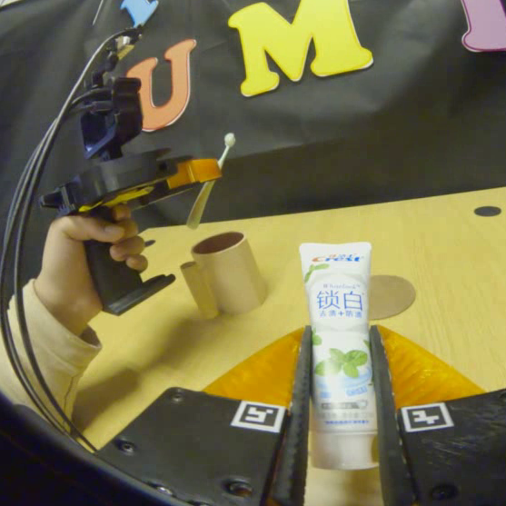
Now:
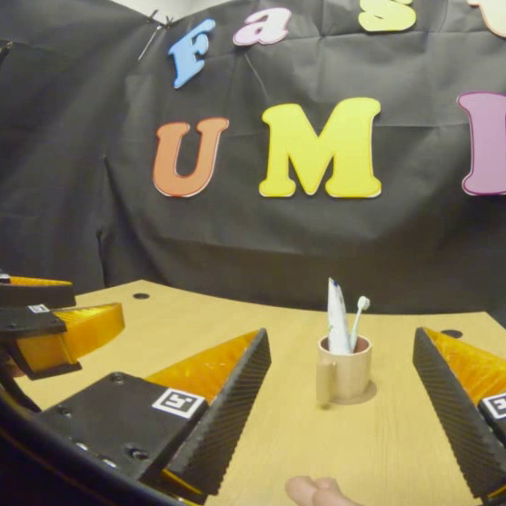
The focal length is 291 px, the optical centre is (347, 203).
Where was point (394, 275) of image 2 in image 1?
[408, 152]
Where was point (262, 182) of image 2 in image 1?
[242, 83]
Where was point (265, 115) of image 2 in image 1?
[231, 21]
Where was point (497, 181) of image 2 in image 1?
[500, 37]
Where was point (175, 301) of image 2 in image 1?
[181, 237]
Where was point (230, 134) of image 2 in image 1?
[199, 51]
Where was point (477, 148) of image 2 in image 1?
[469, 7]
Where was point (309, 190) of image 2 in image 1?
[294, 76]
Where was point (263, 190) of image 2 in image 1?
[246, 90]
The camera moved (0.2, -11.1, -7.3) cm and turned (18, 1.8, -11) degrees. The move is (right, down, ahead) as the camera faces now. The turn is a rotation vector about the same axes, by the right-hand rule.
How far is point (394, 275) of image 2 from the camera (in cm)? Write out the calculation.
In image 1: (408, 152)
Lens distortion: too large to triangulate
Estimated depth ~ 73.1 cm
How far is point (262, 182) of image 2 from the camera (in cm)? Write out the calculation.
In image 1: (242, 83)
Lens distortion: too large to triangulate
Estimated depth ~ 81.9 cm
